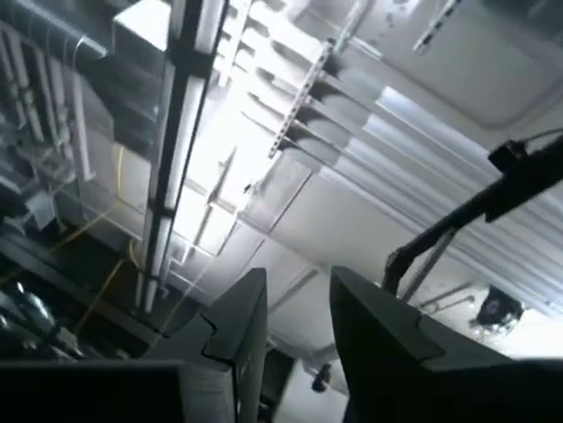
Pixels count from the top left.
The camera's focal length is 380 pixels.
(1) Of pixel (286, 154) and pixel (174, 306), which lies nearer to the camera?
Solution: Pixel (286, 154).
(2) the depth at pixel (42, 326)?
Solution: Close to 14.2 feet.
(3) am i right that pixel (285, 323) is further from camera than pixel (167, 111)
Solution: Yes.
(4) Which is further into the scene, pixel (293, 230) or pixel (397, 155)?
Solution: My answer is pixel (293, 230).
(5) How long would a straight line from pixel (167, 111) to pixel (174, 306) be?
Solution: Just about 12.2 feet.
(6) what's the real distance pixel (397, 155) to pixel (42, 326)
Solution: That's roughly 14.7 feet.
